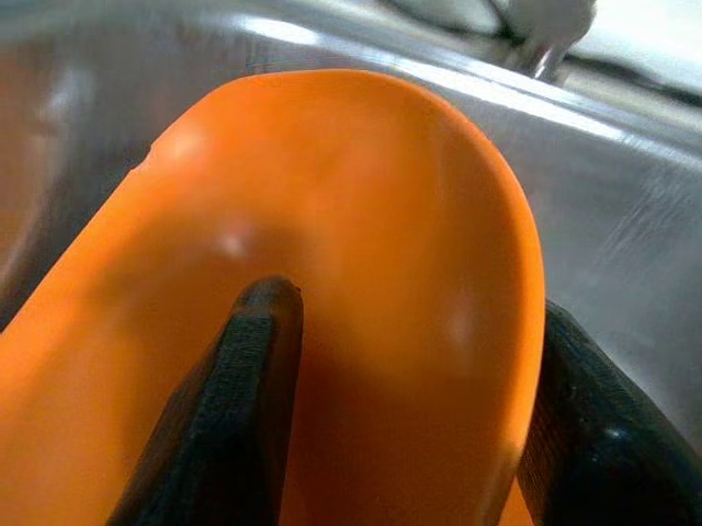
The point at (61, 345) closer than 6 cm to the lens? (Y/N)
N.
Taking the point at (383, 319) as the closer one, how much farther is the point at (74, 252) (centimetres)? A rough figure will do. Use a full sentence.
The depth gap between the point at (383, 319) and the farther point at (74, 252) is 5 cm.
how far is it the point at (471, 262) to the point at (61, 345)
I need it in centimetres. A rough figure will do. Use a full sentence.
The point at (61, 345) lies at a distance from the point at (471, 262) of about 12 cm.
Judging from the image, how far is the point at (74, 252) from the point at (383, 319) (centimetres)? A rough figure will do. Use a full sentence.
Taking depth into account, the point at (74, 252) and the point at (383, 319) are 11 cm apart.
